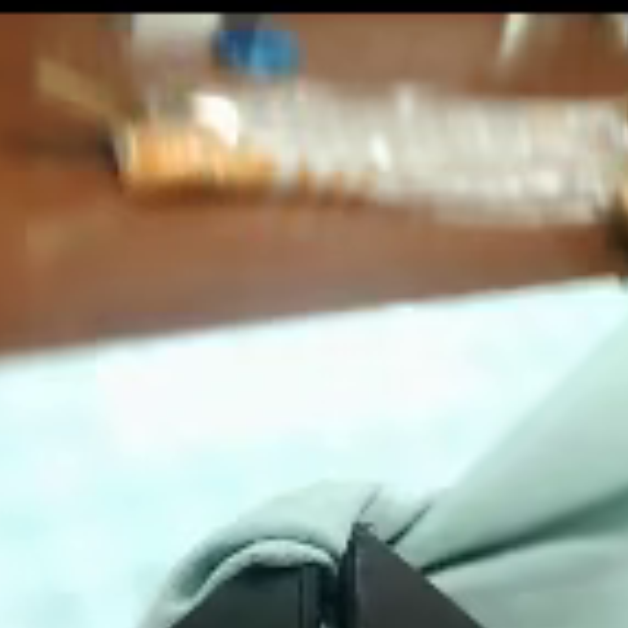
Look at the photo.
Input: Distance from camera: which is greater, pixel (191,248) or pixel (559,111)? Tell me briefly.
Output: Looks like pixel (559,111).
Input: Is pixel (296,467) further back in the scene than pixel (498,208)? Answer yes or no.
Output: no
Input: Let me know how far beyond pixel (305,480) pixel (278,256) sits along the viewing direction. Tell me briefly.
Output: Roughly 7.4 in.
